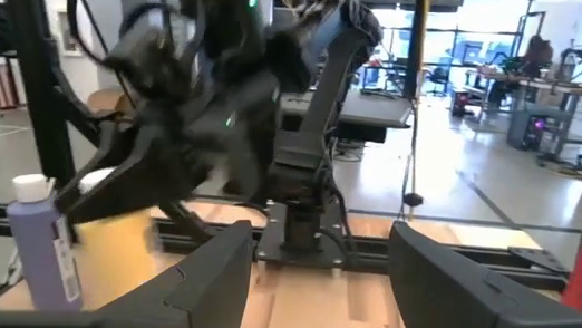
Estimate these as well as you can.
**Numbering them 1 and 2 from the left in this photo, which gets number 1, the white cap @ (x=31, y=185) or the yellow bottle @ (x=120, y=243)?**
the white cap

**Which direction, as seen by the camera, would carry the white cap @ (x=31, y=185) toward the yellow bottle @ (x=120, y=243) rather than away from it: left or right?**
right

